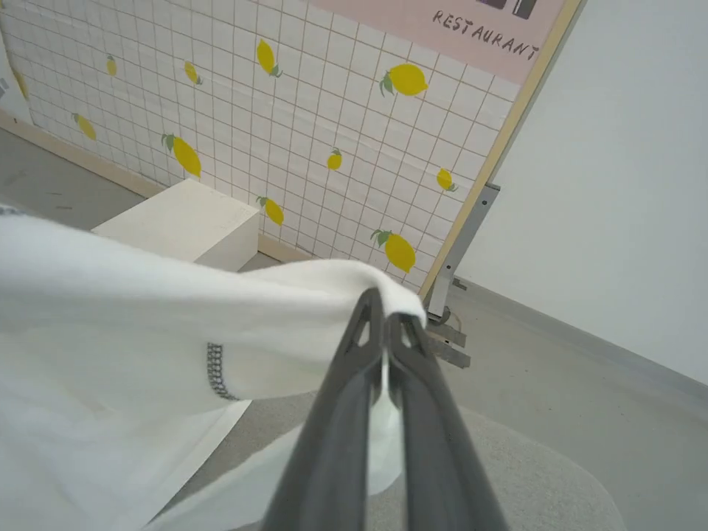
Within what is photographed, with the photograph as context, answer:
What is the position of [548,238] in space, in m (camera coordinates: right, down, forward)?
(0.465, -0.064, 0.847)

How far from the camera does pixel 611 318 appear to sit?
90.3 cm

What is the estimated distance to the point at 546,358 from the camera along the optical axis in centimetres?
95.2

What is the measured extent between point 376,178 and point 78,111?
832mm

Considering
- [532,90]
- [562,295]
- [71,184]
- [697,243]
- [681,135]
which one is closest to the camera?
[532,90]

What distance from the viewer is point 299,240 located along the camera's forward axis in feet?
3.00

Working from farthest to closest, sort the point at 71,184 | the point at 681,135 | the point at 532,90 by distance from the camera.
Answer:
the point at 71,184, the point at 681,135, the point at 532,90

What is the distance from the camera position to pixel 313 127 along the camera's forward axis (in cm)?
72.7

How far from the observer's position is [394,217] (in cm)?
77.2

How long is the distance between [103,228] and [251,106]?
39.1 cm

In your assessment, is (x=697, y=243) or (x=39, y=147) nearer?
(x=697, y=243)

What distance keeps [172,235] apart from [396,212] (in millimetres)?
476

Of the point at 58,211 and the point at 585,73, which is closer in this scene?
the point at 585,73

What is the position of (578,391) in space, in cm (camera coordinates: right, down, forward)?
(57.1, 32.2, 89.3)

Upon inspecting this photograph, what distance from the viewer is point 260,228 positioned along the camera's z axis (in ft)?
3.09

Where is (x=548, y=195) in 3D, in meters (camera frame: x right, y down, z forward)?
(0.435, -0.158, 0.792)

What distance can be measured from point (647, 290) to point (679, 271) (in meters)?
0.08

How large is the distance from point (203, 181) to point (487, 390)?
2.823 feet

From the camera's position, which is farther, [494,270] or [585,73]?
[494,270]

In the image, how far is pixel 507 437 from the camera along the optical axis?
0.40 m

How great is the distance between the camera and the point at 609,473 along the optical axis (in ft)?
2.45

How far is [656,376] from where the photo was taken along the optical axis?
37.40 inches

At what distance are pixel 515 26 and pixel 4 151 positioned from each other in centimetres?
139.6
